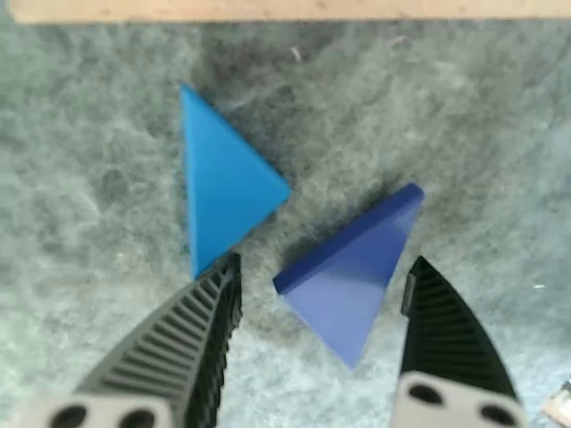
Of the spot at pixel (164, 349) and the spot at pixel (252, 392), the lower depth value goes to the spot at pixel (164, 349).
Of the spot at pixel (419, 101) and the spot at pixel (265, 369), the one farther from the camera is the spot at pixel (265, 369).
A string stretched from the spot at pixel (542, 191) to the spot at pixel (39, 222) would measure 5.8 inches.
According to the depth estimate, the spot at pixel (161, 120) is 3.6 inches from the camera.
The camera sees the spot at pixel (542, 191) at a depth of 5.1 inches.
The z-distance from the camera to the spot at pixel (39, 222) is 3.8 inches.
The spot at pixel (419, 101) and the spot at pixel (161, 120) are 2.6 inches apart.
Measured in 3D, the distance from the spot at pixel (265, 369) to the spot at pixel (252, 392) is 0.4 inches.
